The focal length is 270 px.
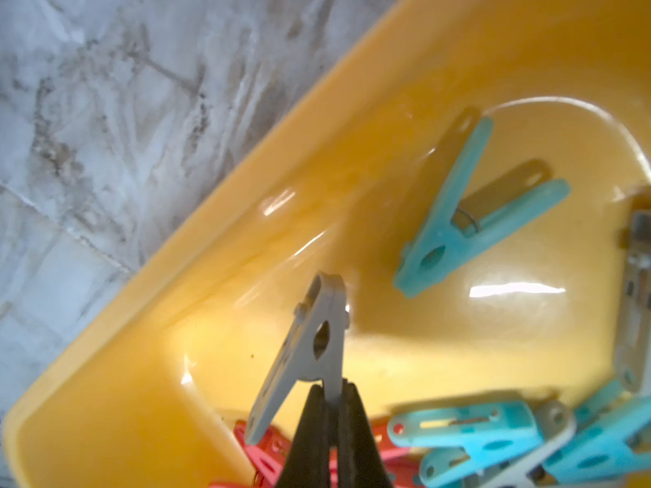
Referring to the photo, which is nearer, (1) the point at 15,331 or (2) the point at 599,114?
(2) the point at 599,114

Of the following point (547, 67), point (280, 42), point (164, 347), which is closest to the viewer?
point (547, 67)

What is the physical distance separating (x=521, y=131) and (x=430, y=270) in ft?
0.16

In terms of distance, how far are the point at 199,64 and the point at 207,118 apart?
0.02 m

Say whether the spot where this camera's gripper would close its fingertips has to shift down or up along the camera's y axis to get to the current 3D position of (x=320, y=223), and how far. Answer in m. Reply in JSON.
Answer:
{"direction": "up", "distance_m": 0.058}

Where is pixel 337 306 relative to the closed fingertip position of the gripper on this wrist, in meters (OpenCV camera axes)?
(0.000, -0.033, -0.014)

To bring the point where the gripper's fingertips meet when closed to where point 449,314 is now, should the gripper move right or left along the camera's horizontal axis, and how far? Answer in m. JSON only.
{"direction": "right", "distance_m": 0.045}

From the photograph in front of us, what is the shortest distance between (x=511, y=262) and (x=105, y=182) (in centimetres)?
18.0

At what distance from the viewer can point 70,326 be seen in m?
0.18

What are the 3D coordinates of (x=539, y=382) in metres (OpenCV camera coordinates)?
(0.083, 0.050, 0.103)

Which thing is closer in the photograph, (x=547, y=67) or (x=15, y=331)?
(x=547, y=67)

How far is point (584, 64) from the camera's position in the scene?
7.2cm

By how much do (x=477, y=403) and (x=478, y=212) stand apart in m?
0.08

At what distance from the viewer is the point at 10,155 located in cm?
14.9

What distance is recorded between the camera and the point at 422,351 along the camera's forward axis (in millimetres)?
113

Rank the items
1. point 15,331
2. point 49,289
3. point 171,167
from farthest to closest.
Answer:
1. point 15,331
2. point 49,289
3. point 171,167

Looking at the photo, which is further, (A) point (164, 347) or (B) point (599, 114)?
(A) point (164, 347)

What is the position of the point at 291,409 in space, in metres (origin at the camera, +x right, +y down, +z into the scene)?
(-0.017, 0.080, 0.144)

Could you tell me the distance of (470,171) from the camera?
3.26 inches

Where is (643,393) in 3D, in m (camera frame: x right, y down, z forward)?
(0.102, 0.045, 0.084)

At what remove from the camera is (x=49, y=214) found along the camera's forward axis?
15.5 centimetres

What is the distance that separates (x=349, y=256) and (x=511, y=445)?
0.297 ft

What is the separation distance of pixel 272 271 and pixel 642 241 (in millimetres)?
124

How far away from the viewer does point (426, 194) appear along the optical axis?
0.09 metres

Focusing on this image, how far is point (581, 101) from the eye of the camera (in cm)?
7.4

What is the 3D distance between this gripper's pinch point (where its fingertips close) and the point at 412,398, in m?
0.05

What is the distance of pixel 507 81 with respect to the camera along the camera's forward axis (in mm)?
78
